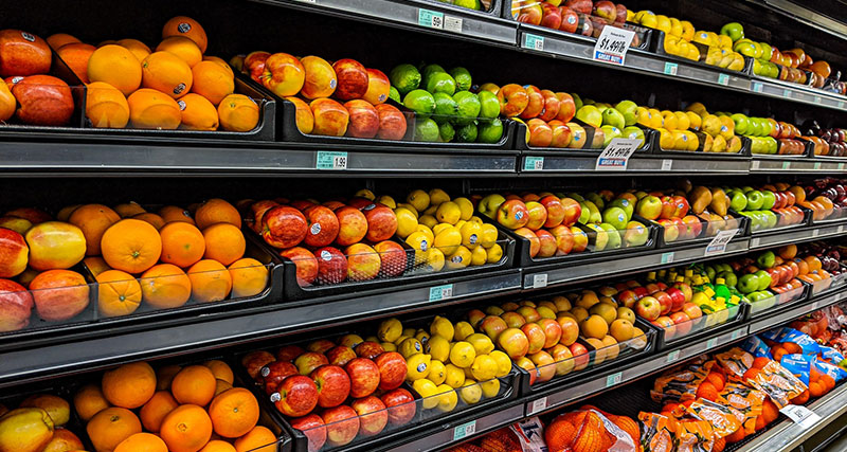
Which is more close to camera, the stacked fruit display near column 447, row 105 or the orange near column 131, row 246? The orange is closer to the camera.
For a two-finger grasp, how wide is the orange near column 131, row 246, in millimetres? I'd say 76 mm.
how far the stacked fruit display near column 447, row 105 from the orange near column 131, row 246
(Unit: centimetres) Estimated: 58.9 cm.
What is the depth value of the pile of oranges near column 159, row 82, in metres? Maybe 0.899 m.
